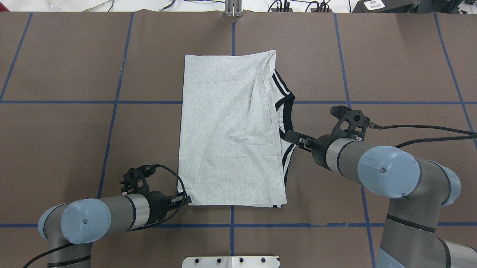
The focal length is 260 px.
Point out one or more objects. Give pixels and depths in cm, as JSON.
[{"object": "grey cartoon print t-shirt", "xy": [234, 152], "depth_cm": 82.7}, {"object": "aluminium frame post", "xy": [232, 8], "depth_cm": 99.2}]
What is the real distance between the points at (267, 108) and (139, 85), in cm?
45.9
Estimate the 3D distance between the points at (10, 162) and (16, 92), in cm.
25.2
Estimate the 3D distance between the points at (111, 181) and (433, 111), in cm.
108.3
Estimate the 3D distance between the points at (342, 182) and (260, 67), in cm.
46.1
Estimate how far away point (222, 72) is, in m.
0.927
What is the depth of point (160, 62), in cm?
95.3
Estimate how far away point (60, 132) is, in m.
0.855
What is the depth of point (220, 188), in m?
0.783
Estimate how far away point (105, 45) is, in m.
0.978
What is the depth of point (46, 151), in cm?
82.7
